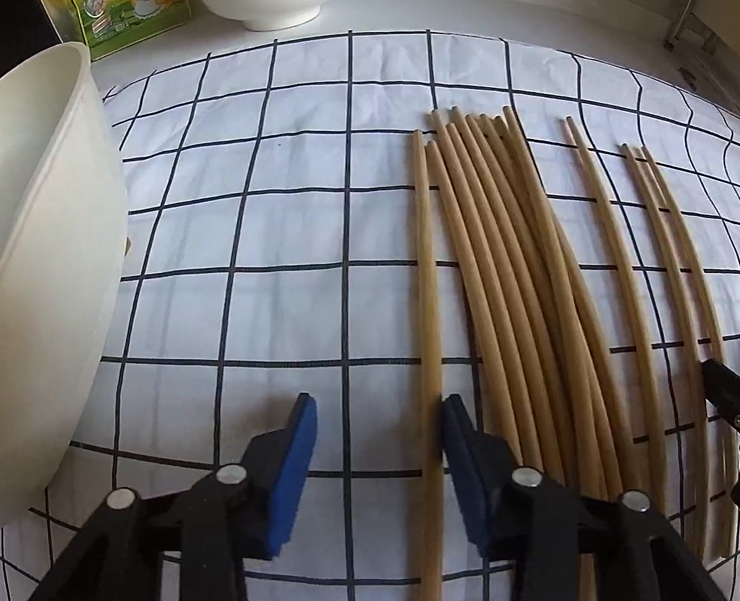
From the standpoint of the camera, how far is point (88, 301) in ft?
0.362

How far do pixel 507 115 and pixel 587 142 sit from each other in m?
0.056

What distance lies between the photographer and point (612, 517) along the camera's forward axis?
2.37 inches

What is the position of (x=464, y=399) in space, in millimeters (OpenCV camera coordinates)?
(33, 35, 127)

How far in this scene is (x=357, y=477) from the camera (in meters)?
0.116

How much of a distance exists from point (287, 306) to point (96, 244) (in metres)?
0.079

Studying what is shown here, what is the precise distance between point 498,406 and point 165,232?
0.161 m

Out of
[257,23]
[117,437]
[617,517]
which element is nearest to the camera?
[617,517]

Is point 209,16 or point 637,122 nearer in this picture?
point 637,122

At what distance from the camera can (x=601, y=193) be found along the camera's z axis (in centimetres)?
16.1

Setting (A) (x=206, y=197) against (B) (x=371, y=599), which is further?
(A) (x=206, y=197)

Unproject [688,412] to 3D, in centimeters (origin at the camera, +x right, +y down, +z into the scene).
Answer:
(14.3, 5.0, 12.0)

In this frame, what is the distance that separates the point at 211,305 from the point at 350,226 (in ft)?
0.214

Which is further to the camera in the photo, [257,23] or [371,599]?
[257,23]

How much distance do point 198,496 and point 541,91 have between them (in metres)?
0.250

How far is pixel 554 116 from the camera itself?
0.613 feet

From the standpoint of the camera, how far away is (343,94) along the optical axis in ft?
0.615

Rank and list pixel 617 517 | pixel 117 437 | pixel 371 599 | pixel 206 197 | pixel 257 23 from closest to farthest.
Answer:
pixel 617 517, pixel 371 599, pixel 117 437, pixel 206 197, pixel 257 23

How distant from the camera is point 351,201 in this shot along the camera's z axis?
0.529 ft

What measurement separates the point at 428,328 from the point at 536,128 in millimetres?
139

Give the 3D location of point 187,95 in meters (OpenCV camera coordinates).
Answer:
(-0.115, -0.129, 0.192)

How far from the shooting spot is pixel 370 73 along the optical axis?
0.191m

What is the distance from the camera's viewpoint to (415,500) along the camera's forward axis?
113 millimetres
